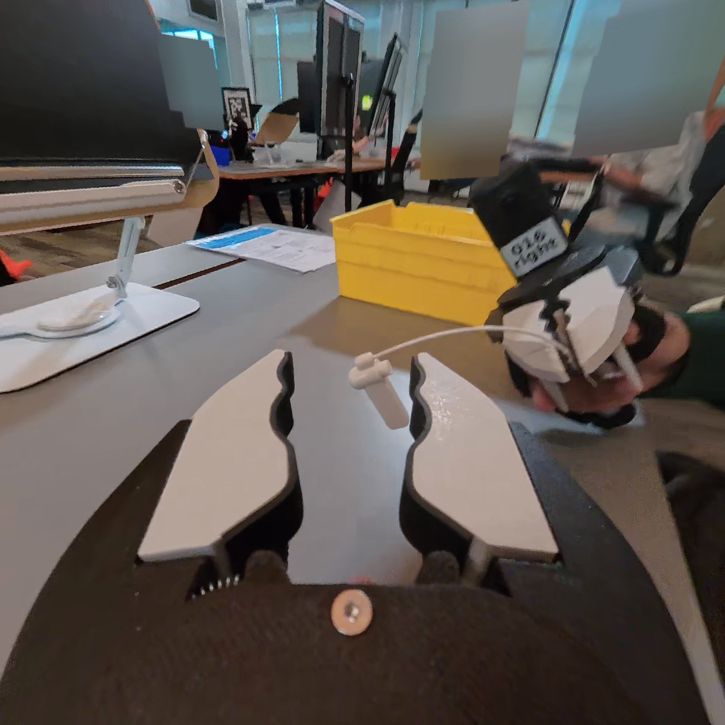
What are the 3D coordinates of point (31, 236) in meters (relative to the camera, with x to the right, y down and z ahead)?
(-3.106, -1.164, 3.244)

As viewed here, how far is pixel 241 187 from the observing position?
7.629 feet

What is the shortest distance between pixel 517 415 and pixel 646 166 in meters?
1.887

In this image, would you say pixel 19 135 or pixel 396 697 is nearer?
pixel 396 697

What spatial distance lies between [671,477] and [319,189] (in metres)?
4.717

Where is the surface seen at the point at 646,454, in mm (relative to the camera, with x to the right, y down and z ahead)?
(216, 71, 262)

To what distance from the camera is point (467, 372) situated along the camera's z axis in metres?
0.348

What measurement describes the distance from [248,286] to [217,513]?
492 mm

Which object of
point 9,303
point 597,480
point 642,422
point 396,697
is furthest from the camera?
point 9,303

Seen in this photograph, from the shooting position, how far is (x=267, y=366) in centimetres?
11.4

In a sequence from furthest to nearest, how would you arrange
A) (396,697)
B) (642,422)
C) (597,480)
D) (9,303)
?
(9,303), (642,422), (597,480), (396,697)

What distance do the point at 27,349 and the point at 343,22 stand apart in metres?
1.286

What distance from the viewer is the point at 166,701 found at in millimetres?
40

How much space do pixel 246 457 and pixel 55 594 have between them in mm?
37

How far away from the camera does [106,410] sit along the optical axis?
0.272m

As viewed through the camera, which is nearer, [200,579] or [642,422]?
[200,579]

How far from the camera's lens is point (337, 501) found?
0.213m

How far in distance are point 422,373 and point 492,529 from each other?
56mm

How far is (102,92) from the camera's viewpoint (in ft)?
0.998

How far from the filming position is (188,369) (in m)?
0.326

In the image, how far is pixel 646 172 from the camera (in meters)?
1.554

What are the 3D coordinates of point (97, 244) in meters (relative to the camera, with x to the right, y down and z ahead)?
(-2.378, -1.041, 3.110)
